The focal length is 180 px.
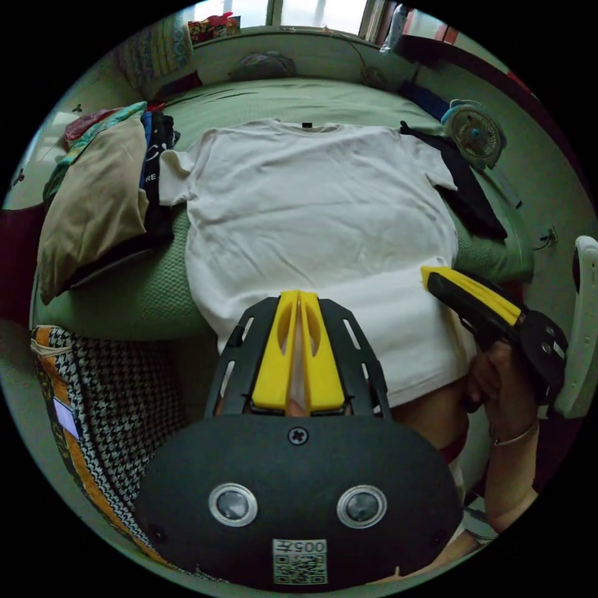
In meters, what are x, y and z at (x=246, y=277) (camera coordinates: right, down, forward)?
(-0.091, -0.044, 0.282)

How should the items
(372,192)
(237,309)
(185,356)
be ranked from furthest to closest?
(185,356) → (372,192) → (237,309)

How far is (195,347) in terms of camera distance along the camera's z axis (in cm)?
75.7

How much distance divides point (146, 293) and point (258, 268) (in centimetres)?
24.2

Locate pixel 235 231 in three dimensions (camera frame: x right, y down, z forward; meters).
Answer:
(-0.118, -0.130, 0.287)

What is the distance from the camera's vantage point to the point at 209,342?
2.521 feet

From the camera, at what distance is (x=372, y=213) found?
301 millimetres

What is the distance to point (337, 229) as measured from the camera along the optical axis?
0.955ft

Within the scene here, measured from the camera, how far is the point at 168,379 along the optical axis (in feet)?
2.086

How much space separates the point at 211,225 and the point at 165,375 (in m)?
0.742

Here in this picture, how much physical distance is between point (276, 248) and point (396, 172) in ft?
1.251

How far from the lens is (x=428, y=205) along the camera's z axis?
31.5 cm

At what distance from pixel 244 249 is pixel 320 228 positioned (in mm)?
137

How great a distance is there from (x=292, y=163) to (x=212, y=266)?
0.923 ft

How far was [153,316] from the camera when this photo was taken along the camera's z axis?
27.7 centimetres

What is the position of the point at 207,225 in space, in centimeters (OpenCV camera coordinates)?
(-17.9, -14.8, 28.4)

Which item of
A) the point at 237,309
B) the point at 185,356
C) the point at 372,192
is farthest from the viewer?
the point at 185,356

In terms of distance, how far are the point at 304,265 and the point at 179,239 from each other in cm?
25.6

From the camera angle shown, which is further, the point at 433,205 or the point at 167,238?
the point at 433,205

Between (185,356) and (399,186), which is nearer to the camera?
(399,186)

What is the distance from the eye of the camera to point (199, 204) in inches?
11.34

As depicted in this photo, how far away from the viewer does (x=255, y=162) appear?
1.017ft

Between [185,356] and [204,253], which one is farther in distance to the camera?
[185,356]
